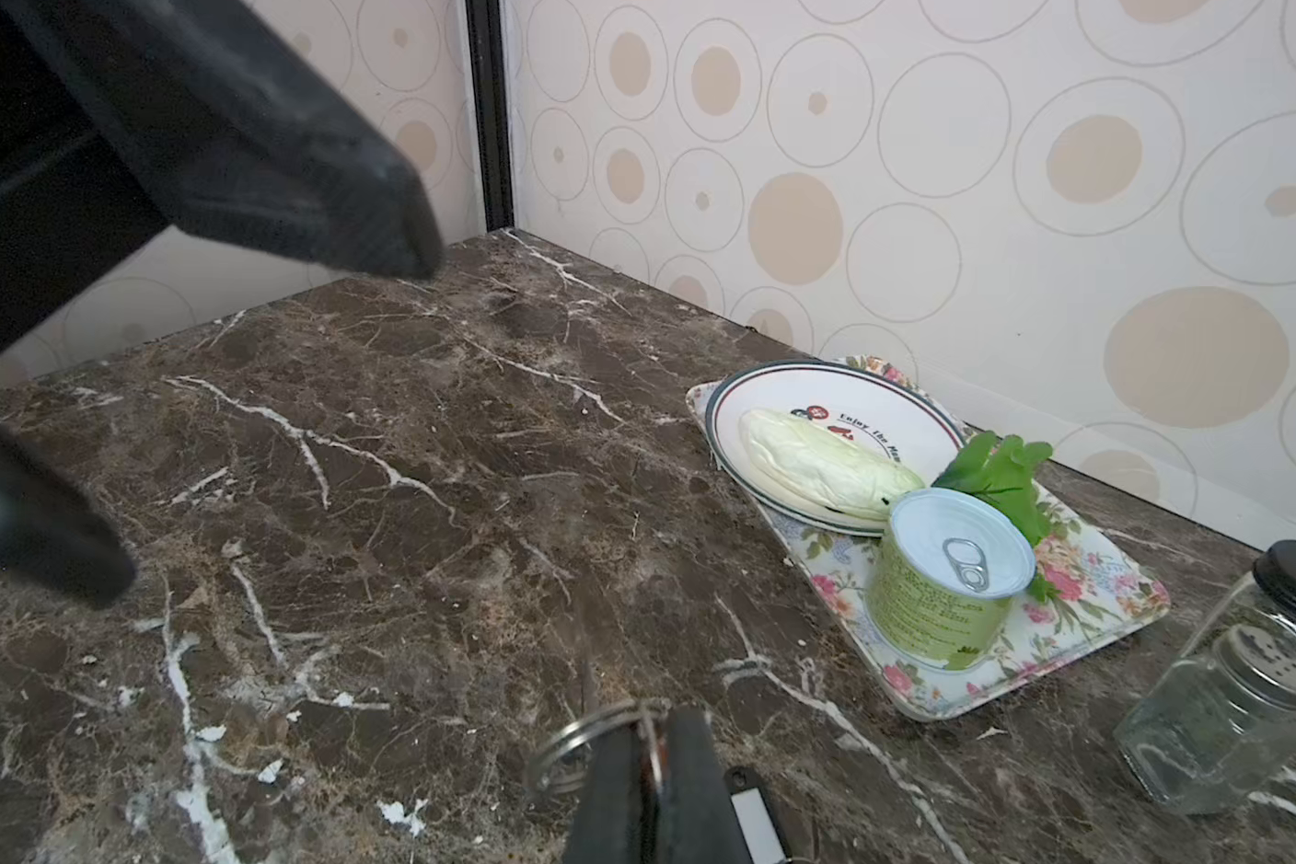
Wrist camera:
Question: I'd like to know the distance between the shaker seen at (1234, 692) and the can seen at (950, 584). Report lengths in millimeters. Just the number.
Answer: 115

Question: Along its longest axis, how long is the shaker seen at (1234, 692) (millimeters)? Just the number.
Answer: 92

